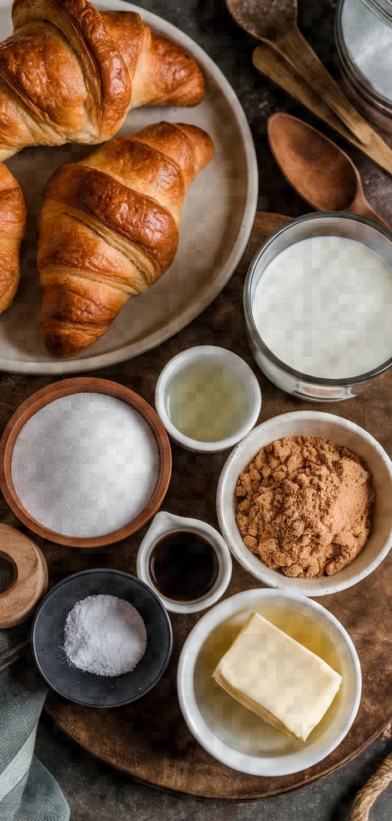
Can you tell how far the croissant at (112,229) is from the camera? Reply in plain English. Relative to the camera, the croissant at (112,229) sits at a depth of 525 millimetres.
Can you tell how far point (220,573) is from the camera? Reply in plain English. Relative to the camera, point (220,573) sits at a depth of 526 millimetres.
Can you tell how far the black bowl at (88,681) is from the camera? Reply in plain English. Relative to the camera, the black bowl at (88,681) sits at a depth of 526 millimetres.
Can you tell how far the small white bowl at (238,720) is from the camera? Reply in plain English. Relative to the camera, the small white bowl at (238,720) sits at a depth of 514 millimetres.
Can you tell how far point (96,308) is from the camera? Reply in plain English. Relative to the camera, point (96,308) sits at a depth of 538 millimetres.
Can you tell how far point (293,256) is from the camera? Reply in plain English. Relative to the camera, point (293,256) sits at a depth of 536 millimetres.
